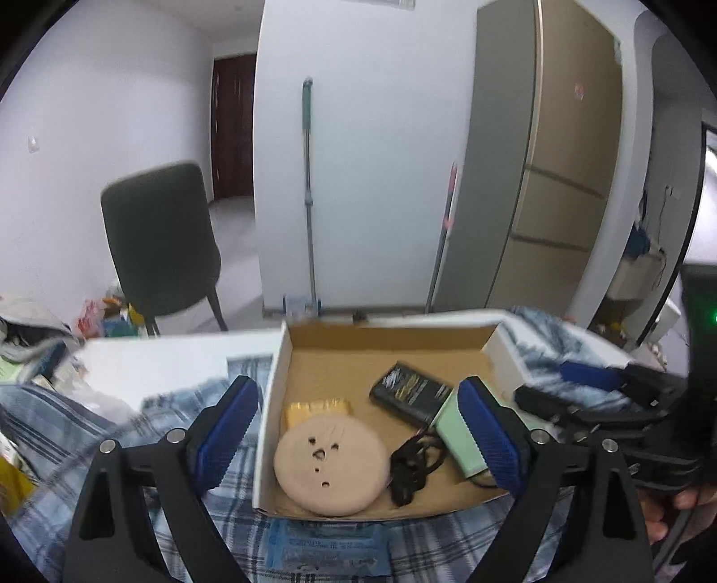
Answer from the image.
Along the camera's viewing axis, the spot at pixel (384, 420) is 241 mm out.
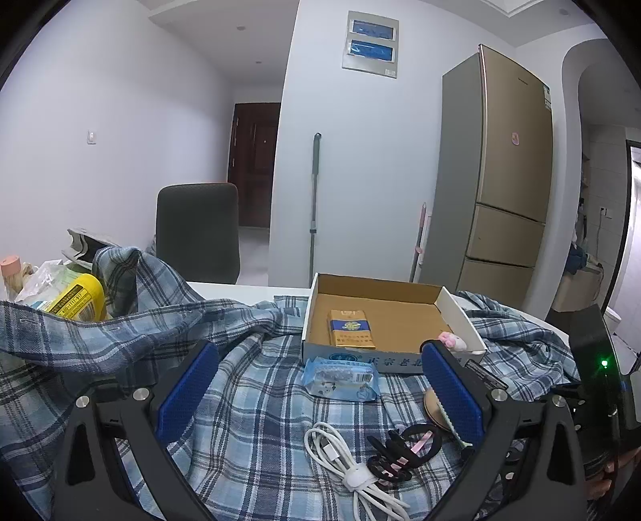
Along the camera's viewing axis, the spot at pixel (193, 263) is 991 mm out.
